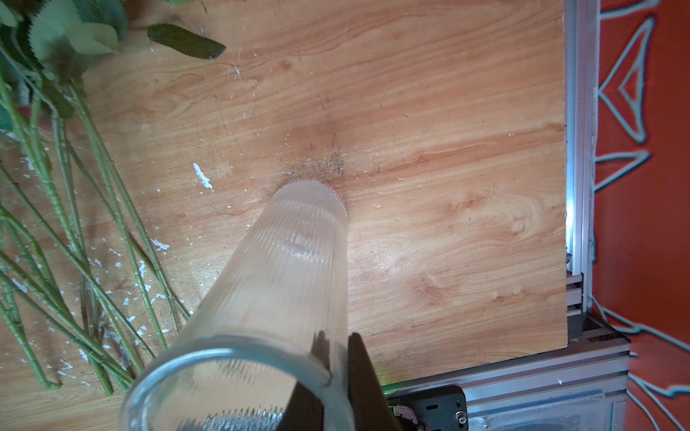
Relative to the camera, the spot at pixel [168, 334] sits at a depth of 12 inches.
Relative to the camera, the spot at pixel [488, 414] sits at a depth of 13 inches.
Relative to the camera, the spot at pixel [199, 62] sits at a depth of 9 inches.
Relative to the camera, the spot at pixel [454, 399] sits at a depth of 12 inches.
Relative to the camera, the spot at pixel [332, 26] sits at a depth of 9 inches.
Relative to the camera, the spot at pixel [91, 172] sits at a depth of 10 inches.
